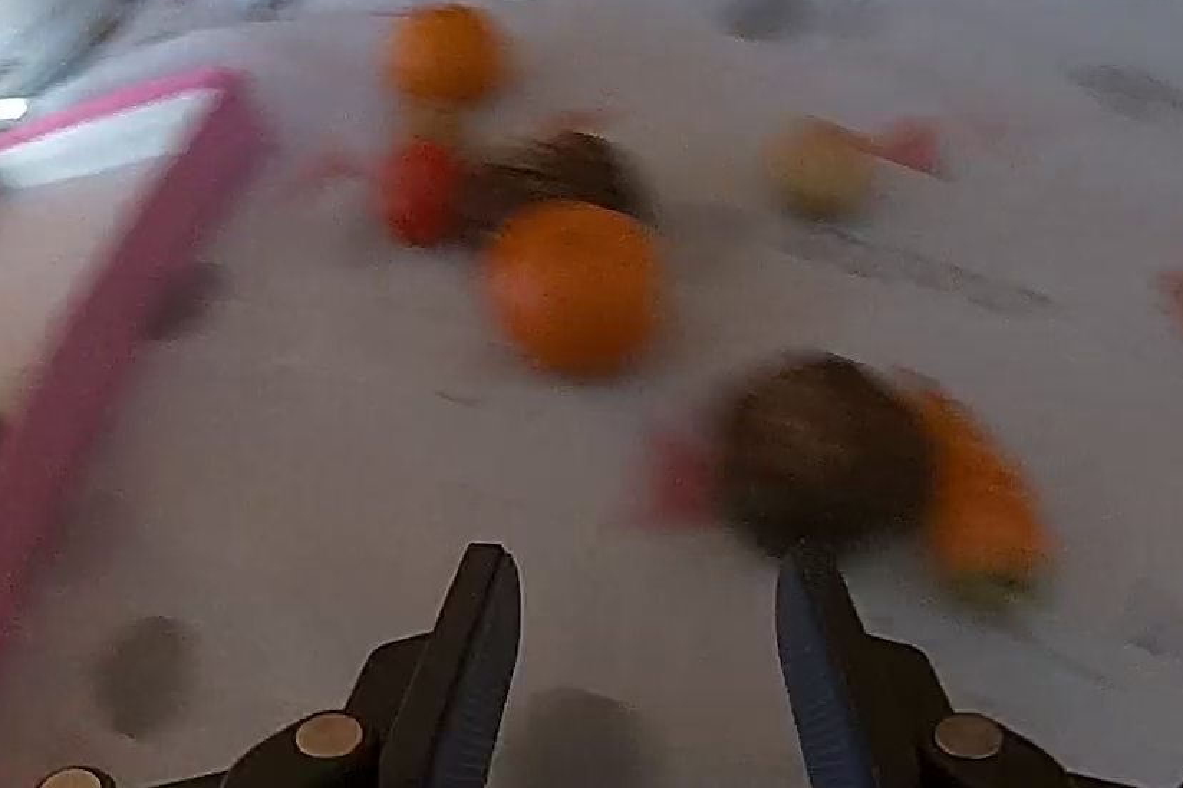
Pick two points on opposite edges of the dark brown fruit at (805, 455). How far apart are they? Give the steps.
Actual span ≈ 3.9 cm
Opposite edges: (719, 455), (929, 455)
Span in the image = 929 - 719 = 210 px
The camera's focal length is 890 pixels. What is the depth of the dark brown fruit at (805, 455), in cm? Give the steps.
Distance = focal length * actual span / span in the image = 890 * 3.9 / 210 = 16.5 cm
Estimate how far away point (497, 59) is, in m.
0.28
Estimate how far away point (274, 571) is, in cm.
17.9
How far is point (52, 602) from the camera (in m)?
0.18
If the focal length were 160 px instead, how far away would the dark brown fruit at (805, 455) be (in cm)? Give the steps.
Distance = focal length * actual span / span in the image = 160 * 3.9 / 210 = 3.0 cm
